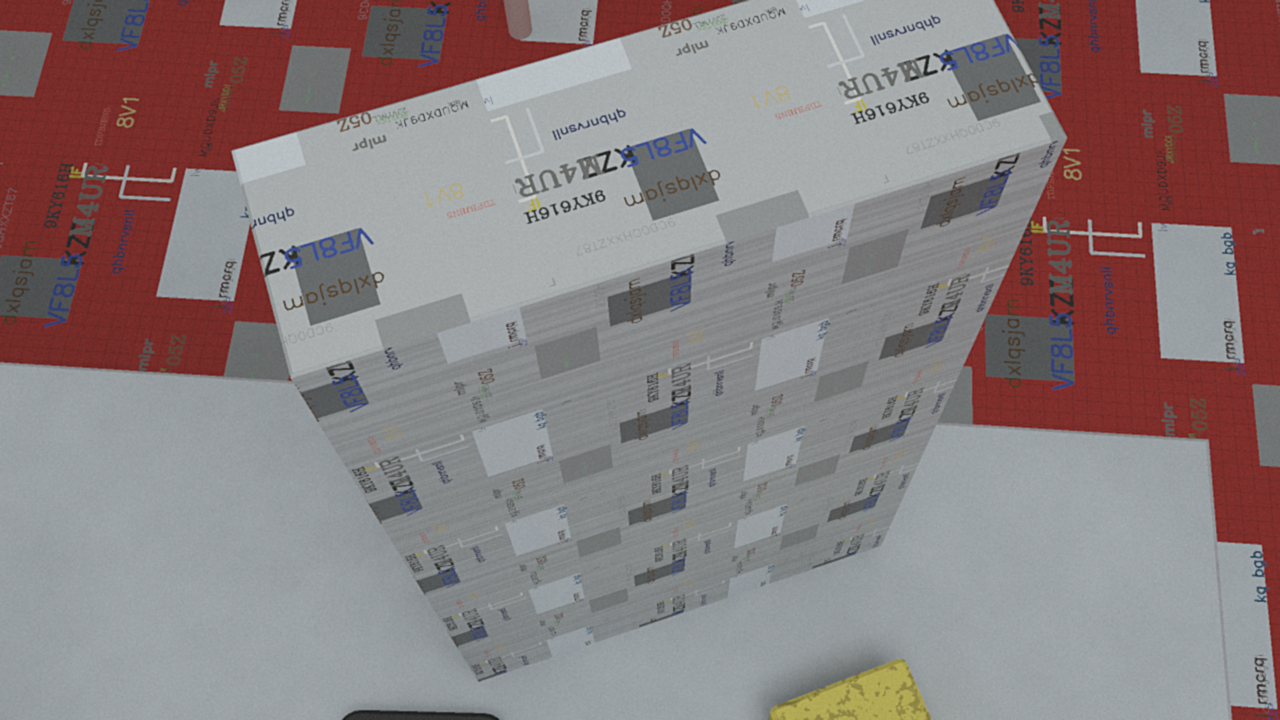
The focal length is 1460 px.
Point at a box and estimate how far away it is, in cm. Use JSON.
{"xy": [652, 302], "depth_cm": 33.1}
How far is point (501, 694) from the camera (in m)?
0.597
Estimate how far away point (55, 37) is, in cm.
174.5
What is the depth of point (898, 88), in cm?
33.0
